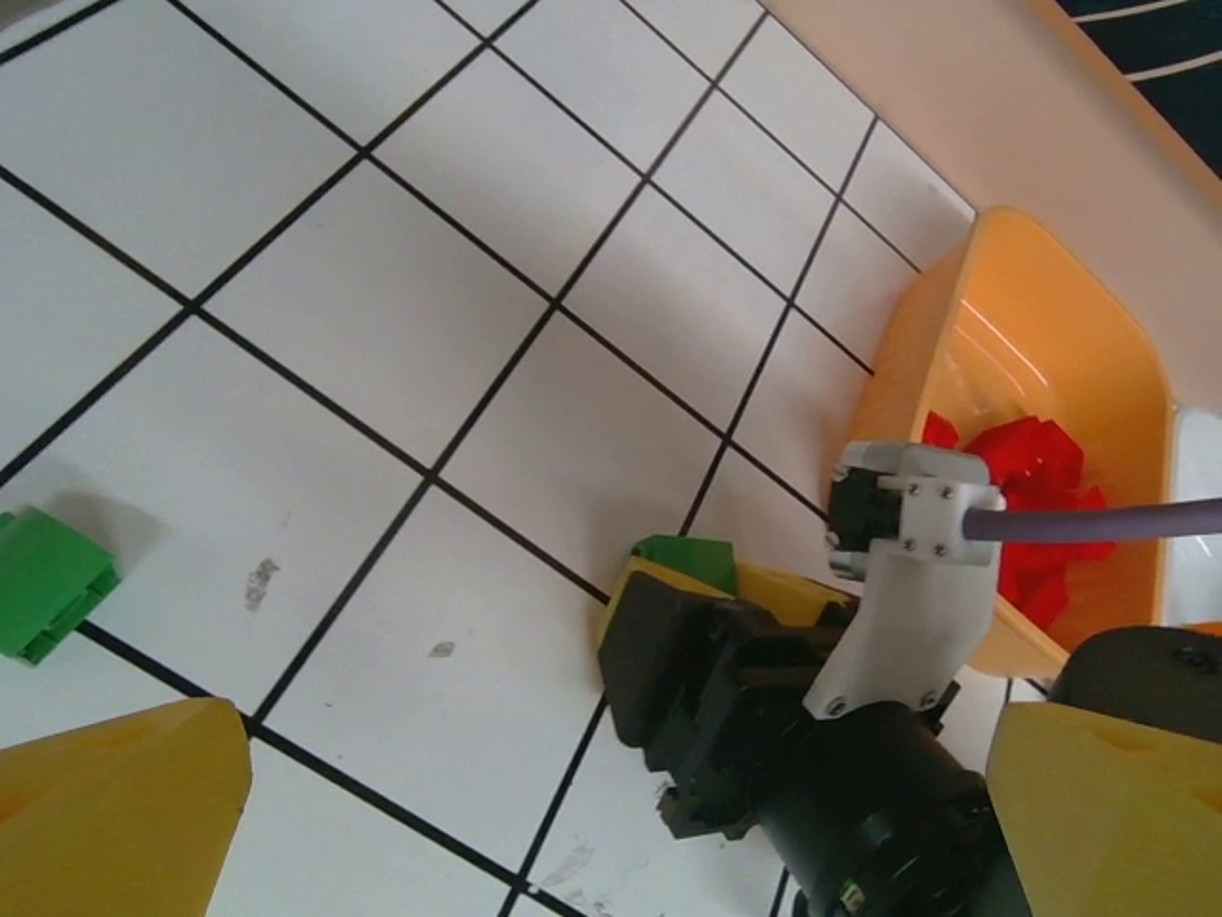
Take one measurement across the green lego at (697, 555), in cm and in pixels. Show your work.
True span ≈ 3.8 cm
Endpoints: (652, 536), (736, 571)
Apparent span = √((736 − 652)² + (571 − 536)²) = 91 px
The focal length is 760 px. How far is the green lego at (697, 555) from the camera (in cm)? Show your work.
Depth = focal length × true span / apparent span = 760 × 3.8 / 91 = 31.7 cm
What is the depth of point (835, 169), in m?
0.461
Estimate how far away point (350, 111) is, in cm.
31.3
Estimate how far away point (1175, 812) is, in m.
0.066
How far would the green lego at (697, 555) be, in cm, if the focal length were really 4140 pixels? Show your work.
Depth = focal length × true span / apparent span = 4140 × 3.8 / 91 = 172.9 cm
